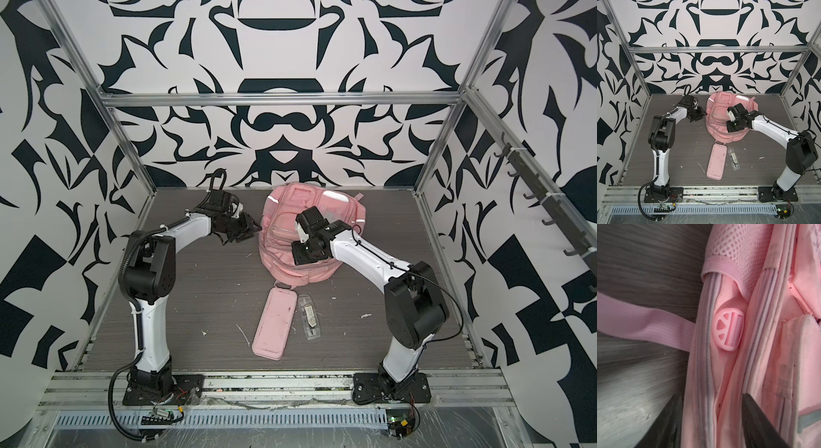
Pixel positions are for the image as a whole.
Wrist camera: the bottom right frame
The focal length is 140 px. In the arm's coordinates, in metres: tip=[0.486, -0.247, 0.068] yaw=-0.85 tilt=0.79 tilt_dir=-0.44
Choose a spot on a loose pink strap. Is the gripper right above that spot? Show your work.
Loose pink strap: at (614, 312)
Where the gripper would land: (672, 375)
Gap right in the picture ≈ -0.040 m
Gap up in the picture ≈ 0.058 m
Picture right, in the arm's axes = (cos(yaw), sin(yaw)) = (cos(-0.85), sin(-0.85)) = (0.660, -0.751)
Picture up, in the arm's axes = (-sin(yaw), cos(yaw)) = (0.751, 0.660)
Move = gap right × picture right + gap up × picture up = -0.040 × (0.660, -0.751) + 0.058 × (0.751, 0.660) = (0.017, 0.068) m
Goal = tip + move = (0.486, -0.247) + (0.017, 0.068) = (0.503, -0.179) m
Length of the move = √(0.017² + 0.068²) = 0.070 m
Lined up (within 0.02 m)? 0.070 ≥ 0.02, so no
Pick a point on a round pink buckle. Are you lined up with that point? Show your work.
Round pink buckle: at (728, 329)
Where the gripper would land: (672, 375)
Gap right in the picture ≈ 0.019 m
Gap up in the picture ≈ 0.046 m
Picture right, in the arm's axes = (cos(yaw), sin(yaw)) = (cos(-0.85), sin(-0.85)) = (0.660, -0.751)
Picture up, in the arm's axes = (-sin(yaw), cos(yaw)) = (0.751, 0.660)
Move = gap right × picture right + gap up × picture up = 0.019 × (0.660, -0.751) + 0.046 × (0.751, 0.660) = (0.047, 0.016) m
Goal = tip + move = (0.486, -0.247) + (0.047, 0.016) = (0.533, -0.231) m
Length of the move = √(0.047² + 0.016²) = 0.050 m
Lined up (within 0.02 m)? 0.050 ≥ 0.02, so no
